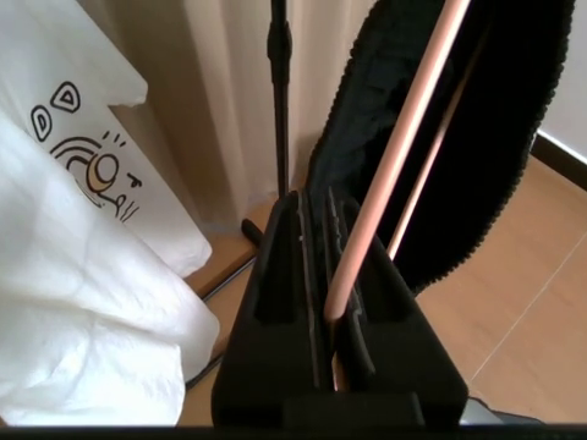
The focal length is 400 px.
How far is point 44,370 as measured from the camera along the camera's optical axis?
0.766 ft

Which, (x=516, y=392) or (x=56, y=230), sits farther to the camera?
(x=516, y=392)

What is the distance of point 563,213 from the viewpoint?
1377 mm

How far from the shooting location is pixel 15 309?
23.5 cm

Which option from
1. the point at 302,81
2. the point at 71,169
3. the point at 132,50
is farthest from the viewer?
the point at 302,81

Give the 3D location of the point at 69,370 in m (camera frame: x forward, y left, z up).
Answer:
(0.256, 0.147, -0.099)

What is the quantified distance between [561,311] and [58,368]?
1369mm

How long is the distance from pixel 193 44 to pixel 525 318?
1170mm

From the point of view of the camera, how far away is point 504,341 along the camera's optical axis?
45.86 inches

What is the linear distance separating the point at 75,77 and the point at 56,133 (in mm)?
62

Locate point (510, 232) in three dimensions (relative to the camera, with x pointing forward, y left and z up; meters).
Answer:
(1.343, -0.725, -0.042)

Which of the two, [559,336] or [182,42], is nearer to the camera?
[182,42]

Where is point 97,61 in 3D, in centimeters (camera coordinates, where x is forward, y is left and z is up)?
(51.9, 26.0, 21.0)

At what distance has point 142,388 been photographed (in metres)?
0.38

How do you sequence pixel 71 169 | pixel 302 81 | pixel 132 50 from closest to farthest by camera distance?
pixel 71 169, pixel 132 50, pixel 302 81

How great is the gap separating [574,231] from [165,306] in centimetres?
137.7

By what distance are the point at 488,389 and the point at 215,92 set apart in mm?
1046

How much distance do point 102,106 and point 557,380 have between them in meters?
1.29

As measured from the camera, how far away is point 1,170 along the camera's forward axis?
0.26m

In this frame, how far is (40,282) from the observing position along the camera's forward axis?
0.934ft

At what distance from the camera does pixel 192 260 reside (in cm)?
83.2

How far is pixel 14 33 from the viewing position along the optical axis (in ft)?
1.12

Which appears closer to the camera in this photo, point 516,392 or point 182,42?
point 182,42
